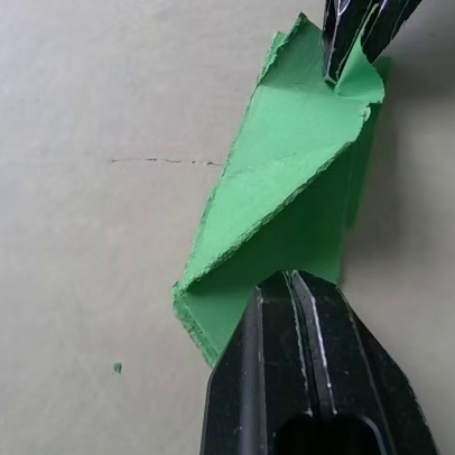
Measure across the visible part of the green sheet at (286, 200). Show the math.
True size ~ 3.9 cm
Edge pixels: (220, 175), (350, 225)
Size in pixels = sqrt((350 - 220)**2 + (225 - 175)**2) = 139 px
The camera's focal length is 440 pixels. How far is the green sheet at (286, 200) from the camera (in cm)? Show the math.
Distance = focal length * true size / size in pixels = 440 * 3.9 / 139 = 12.3 cm
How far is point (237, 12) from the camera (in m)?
0.171
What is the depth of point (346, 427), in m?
0.059
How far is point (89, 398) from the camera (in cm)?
9.6
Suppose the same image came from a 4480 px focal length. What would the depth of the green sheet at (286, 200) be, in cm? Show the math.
Distance = focal length * true size / size in pixels = 4480 * 3.9 / 139 = 125.7 cm
